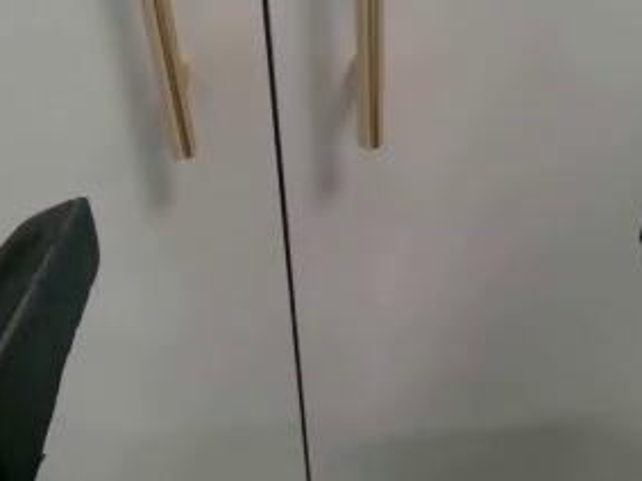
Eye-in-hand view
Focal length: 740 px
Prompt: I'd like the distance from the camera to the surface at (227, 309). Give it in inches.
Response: 15.4 inches

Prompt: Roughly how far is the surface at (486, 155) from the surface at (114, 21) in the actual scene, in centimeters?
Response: 17.2 centimeters

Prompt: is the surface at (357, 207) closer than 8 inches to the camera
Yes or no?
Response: no

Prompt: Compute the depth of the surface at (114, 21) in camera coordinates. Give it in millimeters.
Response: 279 millimeters

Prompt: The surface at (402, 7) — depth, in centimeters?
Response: 28.8 centimeters

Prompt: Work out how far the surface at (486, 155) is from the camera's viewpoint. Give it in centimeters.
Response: 34.1 centimeters

